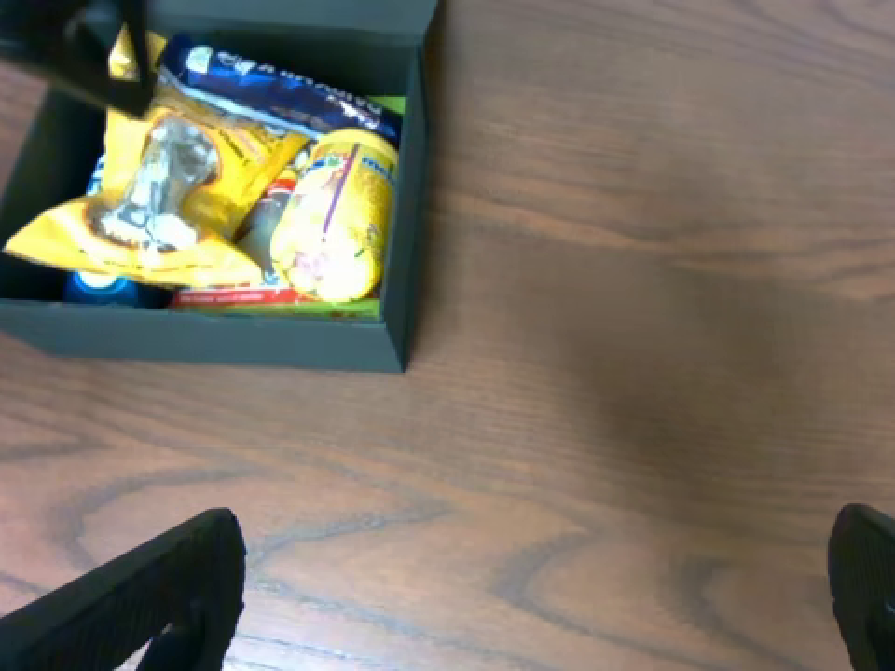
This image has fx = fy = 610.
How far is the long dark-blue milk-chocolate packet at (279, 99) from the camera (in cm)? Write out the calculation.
True size ~ 3.1 cm
Edges: (272, 123), (289, 72)
Size in pixels = sqrt((289 - 272)**2 + (123 - 72)**2) = 54 px
Distance = focal length * true size / size in pixels = 610 * 3.1 / 54 = 35.0 cm
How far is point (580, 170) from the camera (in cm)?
42.1
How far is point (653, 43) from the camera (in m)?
0.472
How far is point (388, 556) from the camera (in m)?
0.321
